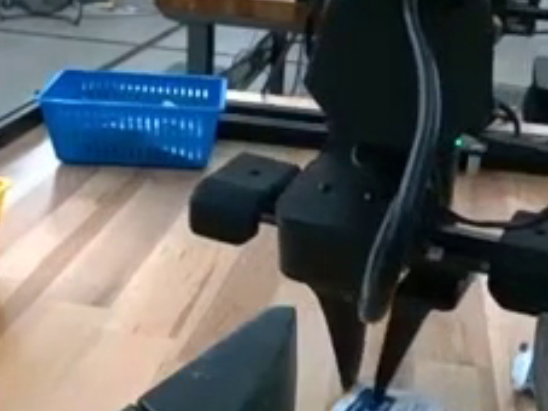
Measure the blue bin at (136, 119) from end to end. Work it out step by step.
Real size ≈ 14.0 cm
Edge pixels: (43, 115), (215, 121)
Size in the image = sqrt((215 - 43)^2 + (121 - 115)^2) = 172 px
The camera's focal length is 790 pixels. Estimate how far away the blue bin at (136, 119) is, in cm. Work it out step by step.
Distance from the camera = focal length * real size / size in the image = 790 * 14.0 / 172 = 64.3 cm
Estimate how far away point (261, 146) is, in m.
0.762
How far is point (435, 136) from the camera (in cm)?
26.0
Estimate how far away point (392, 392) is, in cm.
40.7
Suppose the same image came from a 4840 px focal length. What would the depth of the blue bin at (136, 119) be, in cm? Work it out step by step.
Distance from the camera = focal length * real size / size in the image = 4840 * 14.0 / 172 = 394.0 cm
